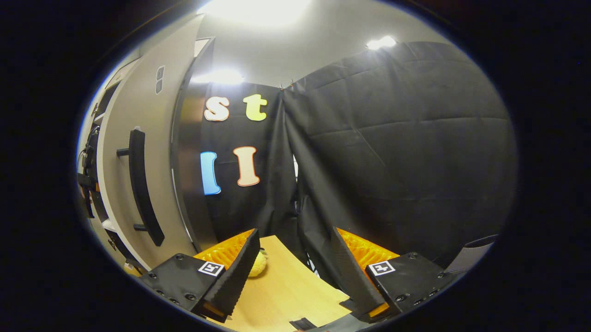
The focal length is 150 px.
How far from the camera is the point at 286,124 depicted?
1079 mm

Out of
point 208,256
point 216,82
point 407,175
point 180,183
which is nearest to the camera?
point 208,256

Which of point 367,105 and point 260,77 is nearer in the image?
point 367,105

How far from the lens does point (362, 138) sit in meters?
0.632

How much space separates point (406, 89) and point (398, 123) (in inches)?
7.76

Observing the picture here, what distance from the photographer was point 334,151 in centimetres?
75.7

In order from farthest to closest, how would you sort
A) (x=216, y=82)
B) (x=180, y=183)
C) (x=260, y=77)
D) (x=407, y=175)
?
(x=260, y=77), (x=216, y=82), (x=407, y=175), (x=180, y=183)

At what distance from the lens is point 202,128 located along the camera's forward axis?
0.733m

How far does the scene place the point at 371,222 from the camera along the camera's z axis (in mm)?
625

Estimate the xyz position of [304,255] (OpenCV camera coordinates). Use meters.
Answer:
(0.074, 0.800, 1.008)

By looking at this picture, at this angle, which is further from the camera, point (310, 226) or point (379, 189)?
point (310, 226)

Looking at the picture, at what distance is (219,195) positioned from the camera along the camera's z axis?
80.2 centimetres

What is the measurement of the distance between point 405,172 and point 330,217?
497 millimetres

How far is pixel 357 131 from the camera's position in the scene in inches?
25.36

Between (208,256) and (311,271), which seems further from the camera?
(311,271)

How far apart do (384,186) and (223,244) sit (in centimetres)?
65.9

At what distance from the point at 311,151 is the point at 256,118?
20.16 inches

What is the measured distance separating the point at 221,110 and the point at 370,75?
0.928m

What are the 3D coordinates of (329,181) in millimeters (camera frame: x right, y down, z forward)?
(192, 83, 820)

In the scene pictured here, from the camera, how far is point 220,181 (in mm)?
814

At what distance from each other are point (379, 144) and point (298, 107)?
666 mm

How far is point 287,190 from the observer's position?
1046 mm

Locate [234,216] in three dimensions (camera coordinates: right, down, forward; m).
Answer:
(-0.400, 0.355, 0.855)
